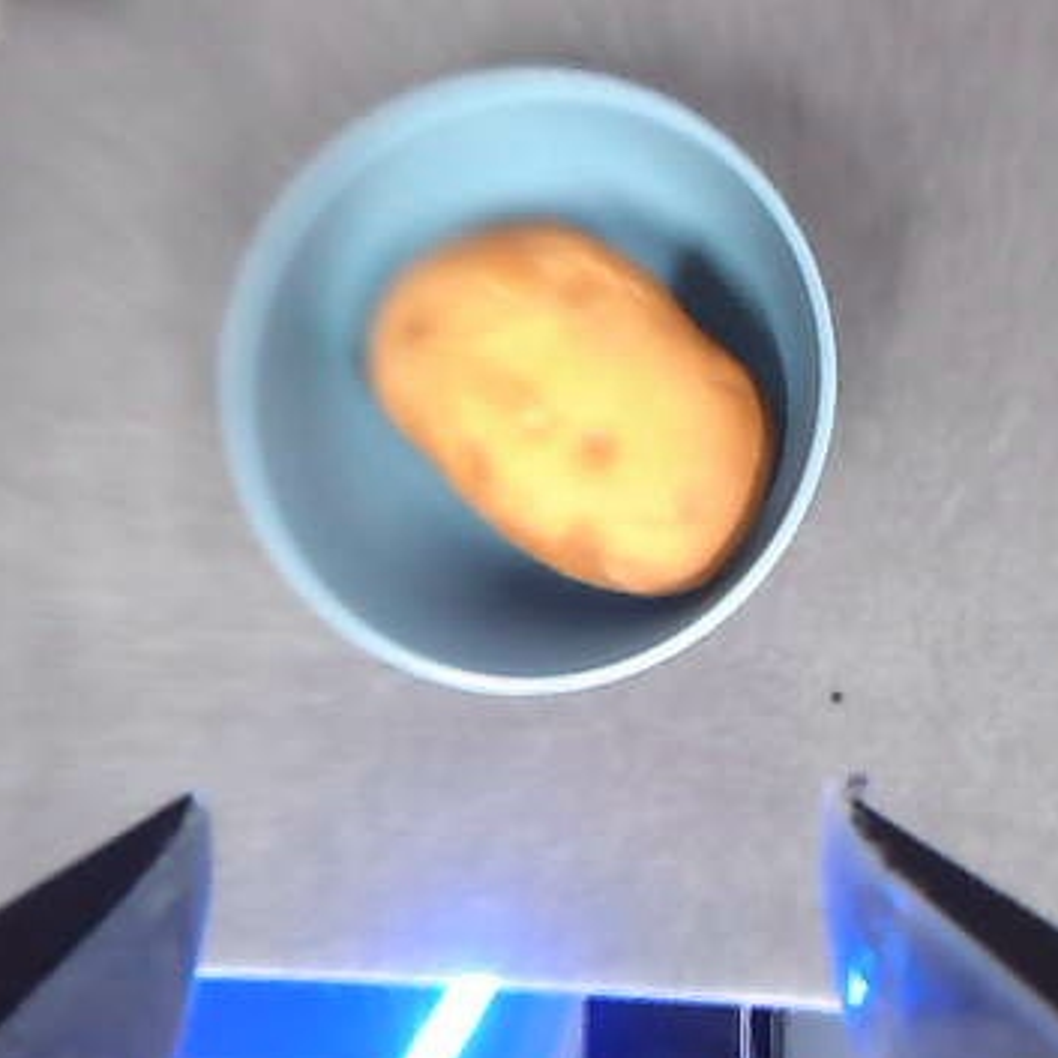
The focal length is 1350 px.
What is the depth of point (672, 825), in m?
0.318
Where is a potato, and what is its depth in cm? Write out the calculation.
Pixel: (540, 364)
Edges: (426, 255), (727, 556)
Apparent size = √((727 − 426)² + (556 − 255)²) = 426 px
True size ≈ 8.8 cm
Distance = focal length × true size ÷ apparent size = 1350 × 8.8 ÷ 426 = 27.9 cm
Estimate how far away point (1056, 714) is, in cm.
30.4
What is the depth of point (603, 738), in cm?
32.0
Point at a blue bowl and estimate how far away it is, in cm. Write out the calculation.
Pixel: (505, 145)
Edges: (527, 70), (527, 690)
Apparent size = 690 − 70 = 620 px
True size ≈ 12.1 cm
Distance = focal length × true size ÷ apparent size = 1350 × 12.1 ÷ 620 = 26.3 cm
